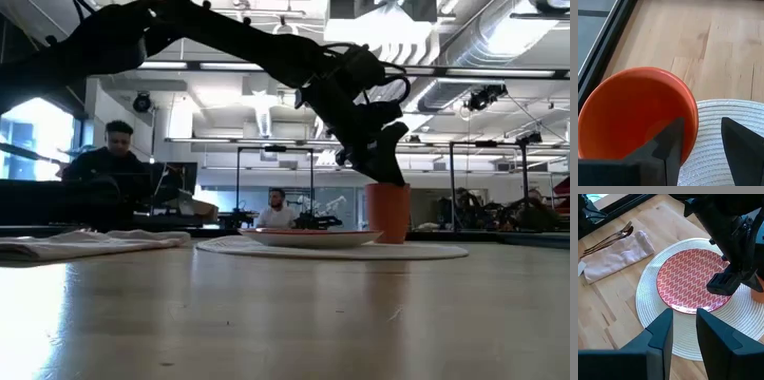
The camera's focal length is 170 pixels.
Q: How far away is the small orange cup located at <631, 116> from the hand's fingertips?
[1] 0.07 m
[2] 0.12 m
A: 1
